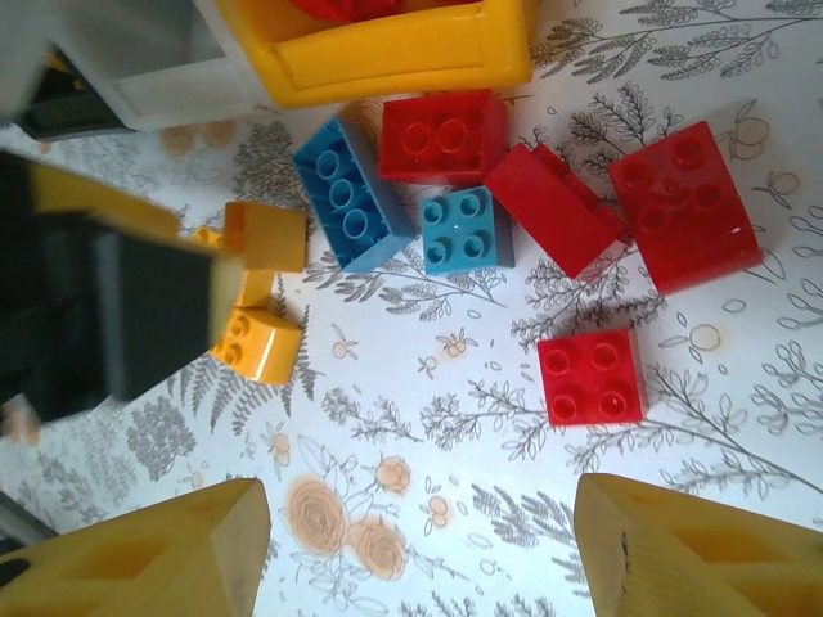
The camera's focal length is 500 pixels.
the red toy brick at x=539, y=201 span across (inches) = 0.7
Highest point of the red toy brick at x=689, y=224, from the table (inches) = 0.9
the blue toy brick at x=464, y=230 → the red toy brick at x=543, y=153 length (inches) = 1.6
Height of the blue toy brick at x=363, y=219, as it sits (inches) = 1.0
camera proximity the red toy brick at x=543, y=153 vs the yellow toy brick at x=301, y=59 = red toy brick
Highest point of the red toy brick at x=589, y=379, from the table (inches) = 0.9
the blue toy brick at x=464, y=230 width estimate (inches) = 1.4
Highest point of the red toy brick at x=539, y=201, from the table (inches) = 1.2
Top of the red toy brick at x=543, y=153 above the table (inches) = 1.1
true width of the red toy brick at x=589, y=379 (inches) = 1.3
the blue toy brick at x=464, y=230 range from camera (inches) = 7.7
